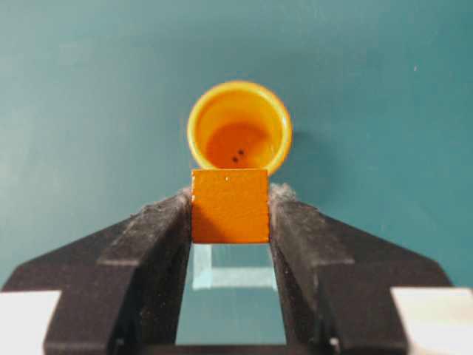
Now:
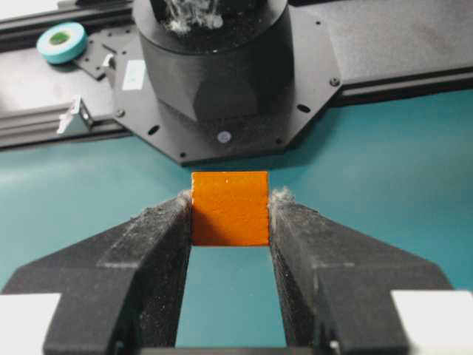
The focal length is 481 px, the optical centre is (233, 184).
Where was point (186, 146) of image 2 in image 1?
out of view
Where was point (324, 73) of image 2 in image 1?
out of view
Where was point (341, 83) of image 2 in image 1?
out of view
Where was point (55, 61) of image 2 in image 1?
out of view
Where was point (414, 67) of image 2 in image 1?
out of view
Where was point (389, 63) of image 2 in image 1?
out of view
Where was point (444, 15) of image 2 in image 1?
out of view
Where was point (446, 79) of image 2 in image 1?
out of view
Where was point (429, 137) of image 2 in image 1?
out of view
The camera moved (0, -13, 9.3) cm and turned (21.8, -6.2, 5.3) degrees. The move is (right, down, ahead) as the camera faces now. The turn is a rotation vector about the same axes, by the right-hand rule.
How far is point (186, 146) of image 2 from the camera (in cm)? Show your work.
Match in image 1: out of view, so can't triangulate
Depth by eye ≈ 34.9 cm
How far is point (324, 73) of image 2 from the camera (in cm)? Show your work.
Match in image 1: out of view, so can't triangulate
Depth by eye ≈ 36.6 cm
